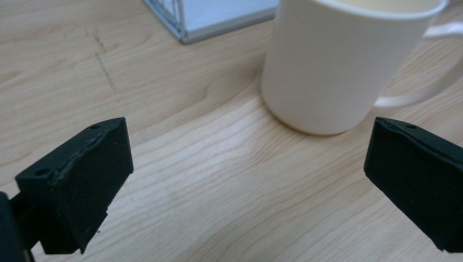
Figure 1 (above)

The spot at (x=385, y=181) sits 7.6 centimeters from the camera.
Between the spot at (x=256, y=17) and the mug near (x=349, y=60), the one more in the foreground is the mug near (x=349, y=60).
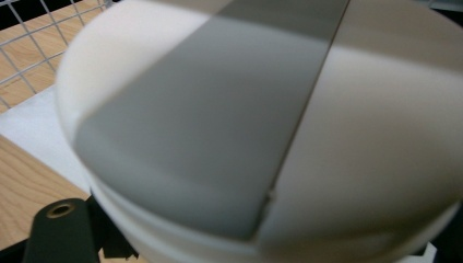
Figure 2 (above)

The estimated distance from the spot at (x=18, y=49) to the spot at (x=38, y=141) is 21.8 centimeters.
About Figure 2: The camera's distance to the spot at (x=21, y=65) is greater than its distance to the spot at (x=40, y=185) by 11.4 centimeters.
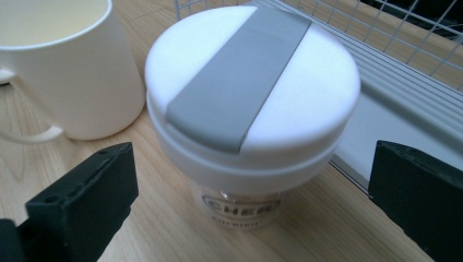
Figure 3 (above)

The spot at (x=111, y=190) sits 6.8 centimeters from the camera.
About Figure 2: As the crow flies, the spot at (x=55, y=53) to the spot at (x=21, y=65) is 3.9 centimeters.
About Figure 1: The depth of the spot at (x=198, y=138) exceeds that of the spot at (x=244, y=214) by 3.1 centimeters.
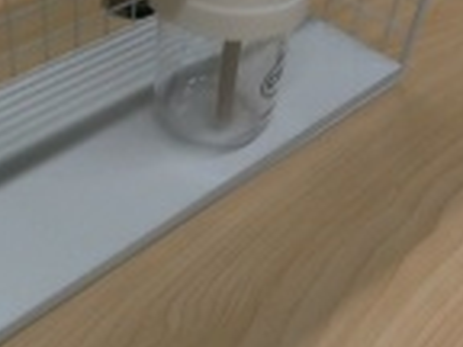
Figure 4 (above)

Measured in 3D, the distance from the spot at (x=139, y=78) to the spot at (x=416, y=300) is 21.4 centimeters.
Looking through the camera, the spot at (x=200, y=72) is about 36.2 centimeters away.
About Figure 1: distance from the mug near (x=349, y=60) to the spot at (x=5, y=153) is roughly 22.0 centimeters
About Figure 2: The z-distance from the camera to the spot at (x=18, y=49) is 31.7 centimeters.
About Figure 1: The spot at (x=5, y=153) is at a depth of 15.5 centimeters.
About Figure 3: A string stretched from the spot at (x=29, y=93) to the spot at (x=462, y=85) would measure 38.7 centimeters.
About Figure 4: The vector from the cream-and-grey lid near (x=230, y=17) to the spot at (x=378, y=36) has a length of 23.8 centimeters.
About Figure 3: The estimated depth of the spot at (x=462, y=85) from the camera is 24.9 centimeters.
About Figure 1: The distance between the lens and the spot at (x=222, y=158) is 16.2 centimeters.
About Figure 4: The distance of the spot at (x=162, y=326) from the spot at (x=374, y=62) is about 25.1 centimeters.
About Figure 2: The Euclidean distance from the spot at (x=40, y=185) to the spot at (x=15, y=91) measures 14.7 centimeters.
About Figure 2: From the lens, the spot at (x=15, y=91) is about 25.5 centimeters away.
